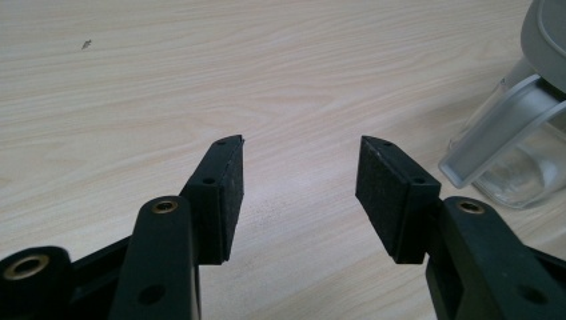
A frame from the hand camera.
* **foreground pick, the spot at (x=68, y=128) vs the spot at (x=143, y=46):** The spot at (x=68, y=128)
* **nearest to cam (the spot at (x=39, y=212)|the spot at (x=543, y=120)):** The spot at (x=543, y=120)
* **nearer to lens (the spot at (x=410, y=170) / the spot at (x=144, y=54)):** The spot at (x=410, y=170)
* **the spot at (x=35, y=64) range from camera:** 24.9 cm
